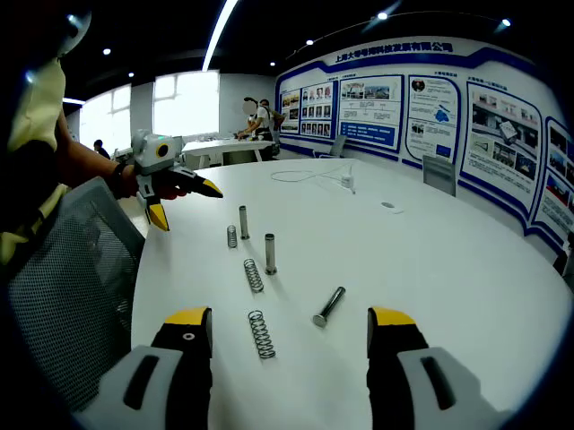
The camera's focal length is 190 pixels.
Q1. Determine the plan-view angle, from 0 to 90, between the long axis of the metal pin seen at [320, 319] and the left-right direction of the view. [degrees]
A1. 49°.

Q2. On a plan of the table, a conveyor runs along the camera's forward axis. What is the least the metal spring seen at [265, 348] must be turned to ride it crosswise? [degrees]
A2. 71°.

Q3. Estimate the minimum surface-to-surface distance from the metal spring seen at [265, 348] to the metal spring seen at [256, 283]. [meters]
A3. 0.03m.

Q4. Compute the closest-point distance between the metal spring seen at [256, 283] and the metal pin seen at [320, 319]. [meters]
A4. 0.07m.

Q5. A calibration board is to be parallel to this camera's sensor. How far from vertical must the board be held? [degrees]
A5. 26°.

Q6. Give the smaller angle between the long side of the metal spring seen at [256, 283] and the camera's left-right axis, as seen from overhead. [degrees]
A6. 68°.

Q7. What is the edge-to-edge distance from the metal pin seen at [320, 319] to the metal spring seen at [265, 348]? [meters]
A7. 0.05m.

